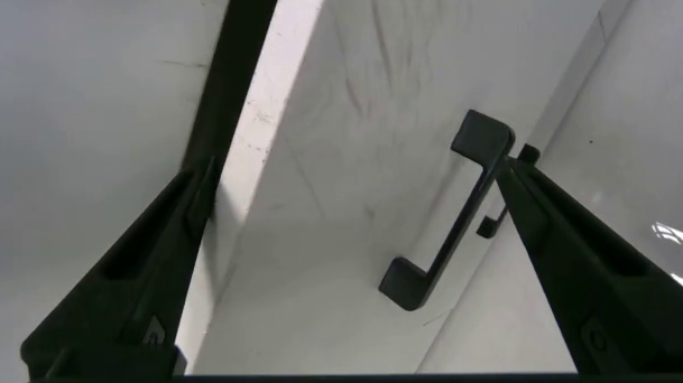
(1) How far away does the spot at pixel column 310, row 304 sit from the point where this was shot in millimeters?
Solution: 171 millimetres
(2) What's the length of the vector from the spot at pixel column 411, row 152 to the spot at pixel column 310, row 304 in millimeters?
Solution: 83 millimetres
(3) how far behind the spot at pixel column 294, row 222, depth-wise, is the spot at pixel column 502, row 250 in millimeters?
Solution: 418 millimetres
